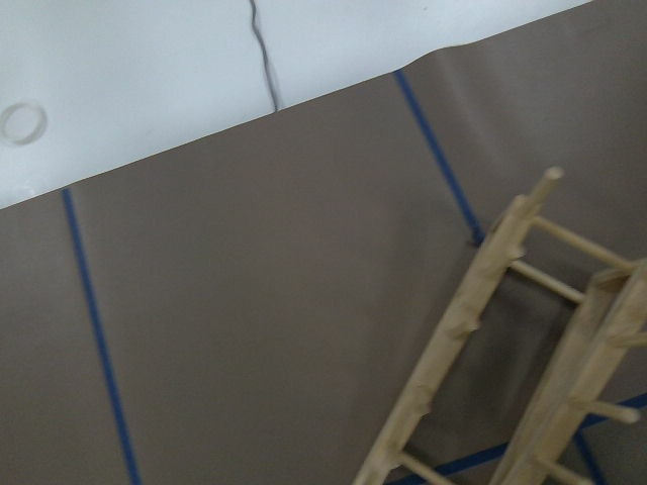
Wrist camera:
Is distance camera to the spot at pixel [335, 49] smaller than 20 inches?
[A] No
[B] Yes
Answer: [A] No
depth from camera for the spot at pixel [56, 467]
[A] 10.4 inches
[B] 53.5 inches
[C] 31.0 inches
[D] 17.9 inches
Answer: [D] 17.9 inches
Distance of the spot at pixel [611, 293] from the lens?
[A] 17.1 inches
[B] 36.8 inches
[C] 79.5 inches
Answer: [A] 17.1 inches
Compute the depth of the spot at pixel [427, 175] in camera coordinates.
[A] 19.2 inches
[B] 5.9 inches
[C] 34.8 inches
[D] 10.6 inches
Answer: [A] 19.2 inches
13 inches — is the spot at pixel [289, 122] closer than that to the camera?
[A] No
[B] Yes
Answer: [A] No
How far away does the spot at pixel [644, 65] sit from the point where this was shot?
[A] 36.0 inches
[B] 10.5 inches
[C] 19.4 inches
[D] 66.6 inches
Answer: [C] 19.4 inches
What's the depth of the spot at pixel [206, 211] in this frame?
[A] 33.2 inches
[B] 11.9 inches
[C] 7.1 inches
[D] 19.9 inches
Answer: [D] 19.9 inches
